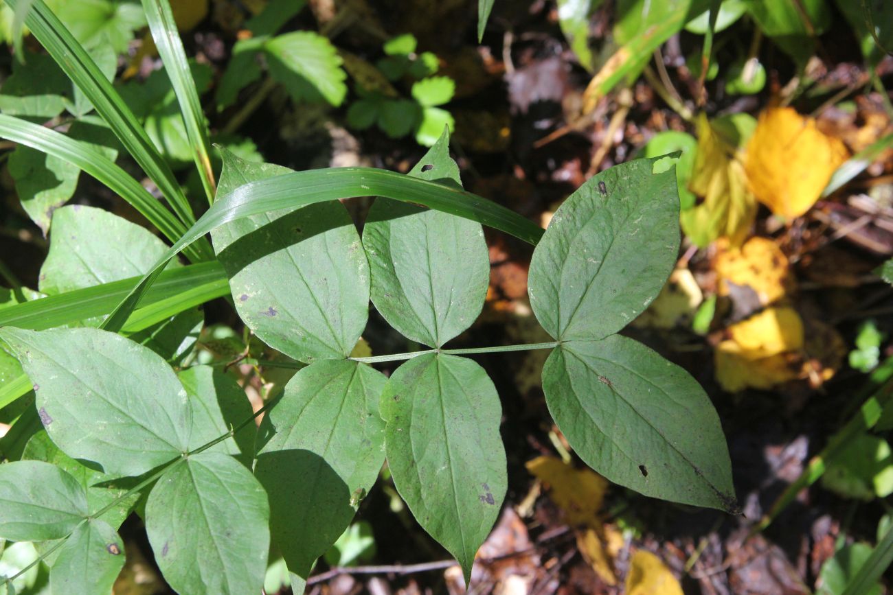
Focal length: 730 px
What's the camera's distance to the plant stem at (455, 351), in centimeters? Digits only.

19

